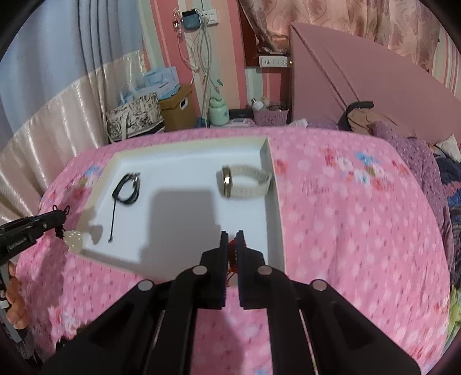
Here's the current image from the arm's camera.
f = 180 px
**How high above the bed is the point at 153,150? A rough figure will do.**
19 mm.

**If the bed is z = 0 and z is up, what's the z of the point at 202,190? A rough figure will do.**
0 mm.

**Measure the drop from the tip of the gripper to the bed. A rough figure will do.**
90 mm.

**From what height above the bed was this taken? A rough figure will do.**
214 mm.

